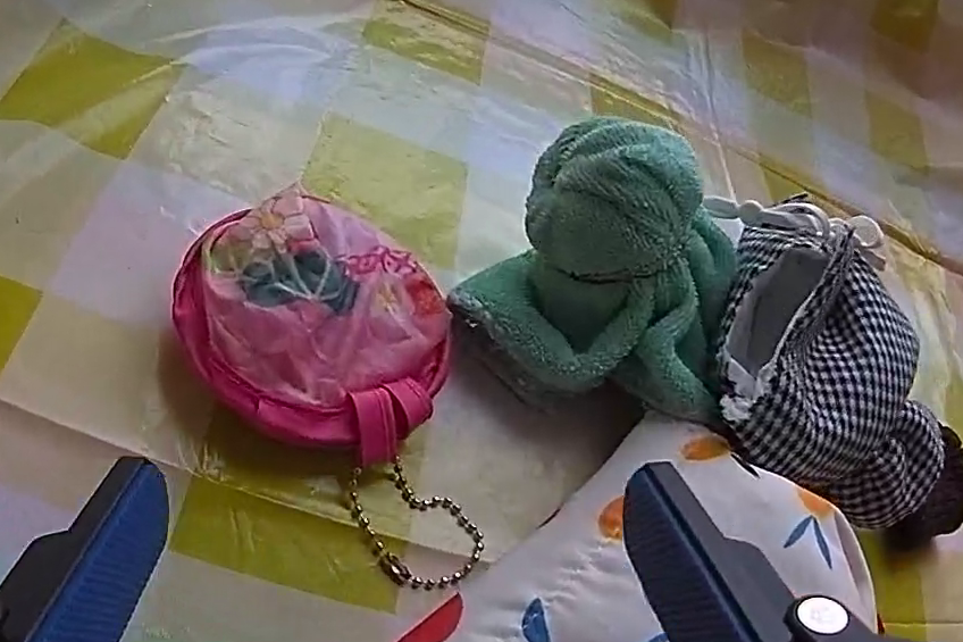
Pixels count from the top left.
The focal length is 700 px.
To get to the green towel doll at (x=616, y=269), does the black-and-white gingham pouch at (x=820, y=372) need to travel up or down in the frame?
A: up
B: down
A
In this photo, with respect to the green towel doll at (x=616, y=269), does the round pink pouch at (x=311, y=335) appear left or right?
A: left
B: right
A
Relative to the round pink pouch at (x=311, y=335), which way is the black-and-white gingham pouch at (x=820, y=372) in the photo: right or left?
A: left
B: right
B
